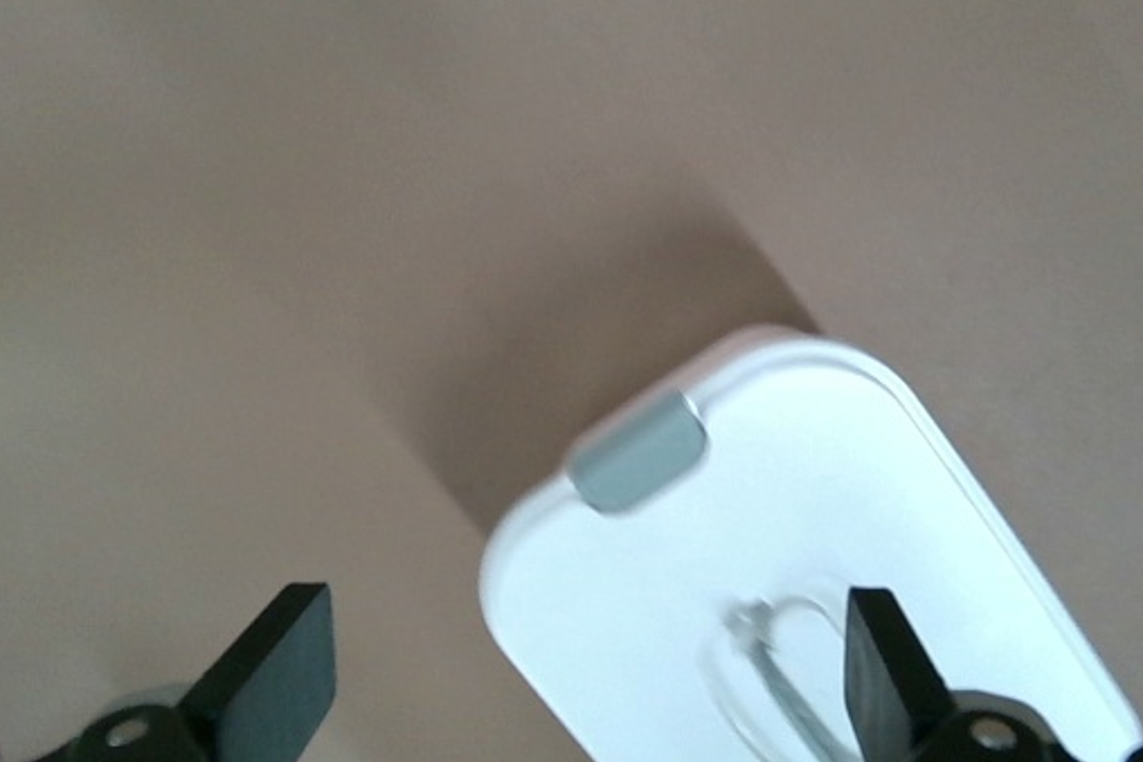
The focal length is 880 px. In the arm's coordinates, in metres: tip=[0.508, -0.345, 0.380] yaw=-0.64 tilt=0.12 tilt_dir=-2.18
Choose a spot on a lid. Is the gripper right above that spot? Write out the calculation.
Lid: at (664, 585)
Spot straight below the gripper: (625, 276)
Error right in the picture ≈ 0.018 m
Error up in the picture ≈ -0.123 m
Picture right, in the arm's axes = (cos(yaw), sin(yaw)) = (cos(-0.64), sin(-0.64)) = (0.802, -0.597)
Picture up, in the arm's axes = (-sin(yaw), cos(yaw)) = (0.597, 0.802)
Move = error right * picture right + error up * picture up = 0.018 * (0.802, -0.597) + (-0.123) * (0.597, 0.802) = (-0.059, -0.109) m
New position = tip + move = (0.508, -0.345) + (-0.059, -0.109) = (0.449, -0.454) m
Distance to move = sqrt((-0.059)^2 + (-0.109)^2) = 0.124 m
Lined up (within 0.02 m)? 0.124 >= 0.02, so no
